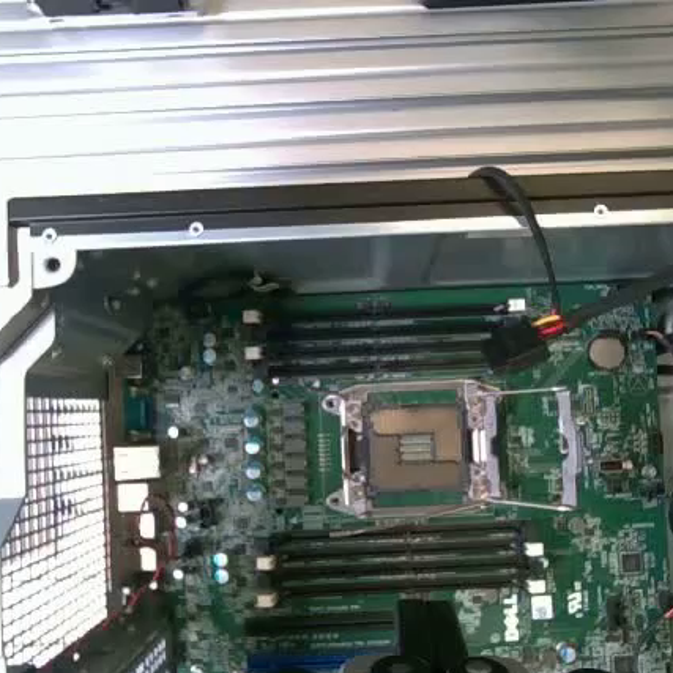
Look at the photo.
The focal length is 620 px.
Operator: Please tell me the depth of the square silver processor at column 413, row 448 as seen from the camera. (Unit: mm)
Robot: Roughly 359 millimetres from the viewpoint.
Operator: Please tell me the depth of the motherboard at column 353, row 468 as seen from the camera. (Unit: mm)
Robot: Roughly 358 millimetres from the viewpoint.
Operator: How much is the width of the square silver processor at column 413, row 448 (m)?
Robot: I'd say 0.087 metres.
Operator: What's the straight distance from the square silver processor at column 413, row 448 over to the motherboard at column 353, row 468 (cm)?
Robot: That's roughly 3.6 centimetres.
